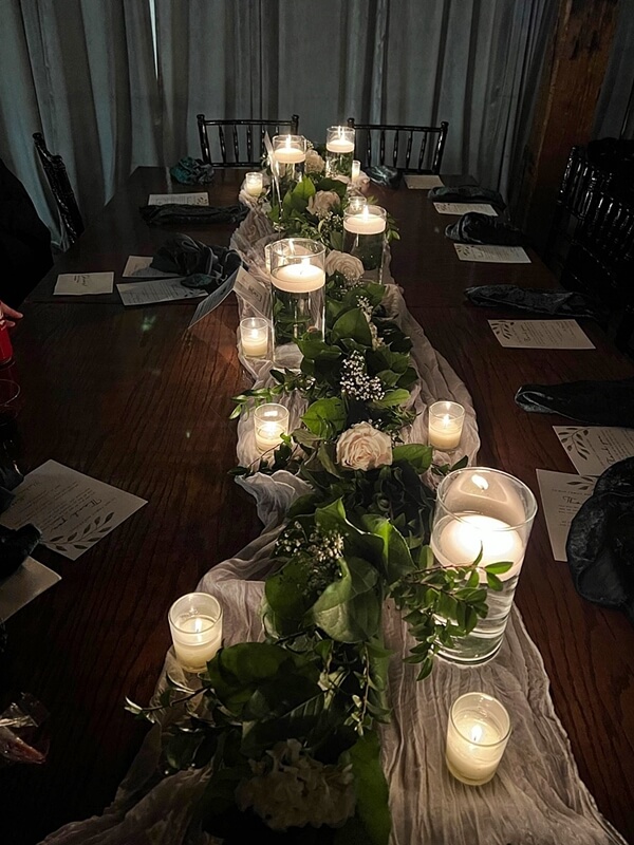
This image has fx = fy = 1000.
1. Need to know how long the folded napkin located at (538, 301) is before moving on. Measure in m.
0.246 m
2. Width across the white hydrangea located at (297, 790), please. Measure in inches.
3.7 in
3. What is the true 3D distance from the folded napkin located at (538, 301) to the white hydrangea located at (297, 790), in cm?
109.3 cm
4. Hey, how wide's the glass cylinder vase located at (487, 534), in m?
0.097 m
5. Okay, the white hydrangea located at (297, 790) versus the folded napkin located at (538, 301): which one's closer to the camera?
the white hydrangea
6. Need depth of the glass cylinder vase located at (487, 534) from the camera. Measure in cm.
99.3 cm
